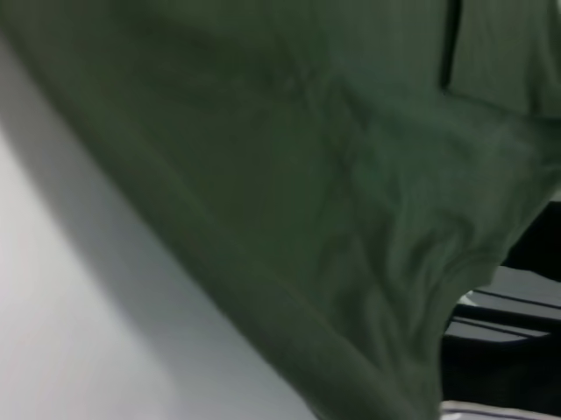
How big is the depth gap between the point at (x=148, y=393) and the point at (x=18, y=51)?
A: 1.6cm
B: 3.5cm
B

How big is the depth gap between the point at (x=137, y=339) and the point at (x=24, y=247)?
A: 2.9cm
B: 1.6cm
A

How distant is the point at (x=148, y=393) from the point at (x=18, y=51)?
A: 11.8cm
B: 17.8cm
A

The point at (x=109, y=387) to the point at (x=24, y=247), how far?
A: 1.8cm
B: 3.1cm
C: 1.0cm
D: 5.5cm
D

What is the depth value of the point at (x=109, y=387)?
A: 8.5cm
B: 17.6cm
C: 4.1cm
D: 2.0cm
B

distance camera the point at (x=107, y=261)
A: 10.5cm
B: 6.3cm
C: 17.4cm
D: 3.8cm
C

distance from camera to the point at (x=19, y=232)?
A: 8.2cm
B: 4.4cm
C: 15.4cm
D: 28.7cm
C

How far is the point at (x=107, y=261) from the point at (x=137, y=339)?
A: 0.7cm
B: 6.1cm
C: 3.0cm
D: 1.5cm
C

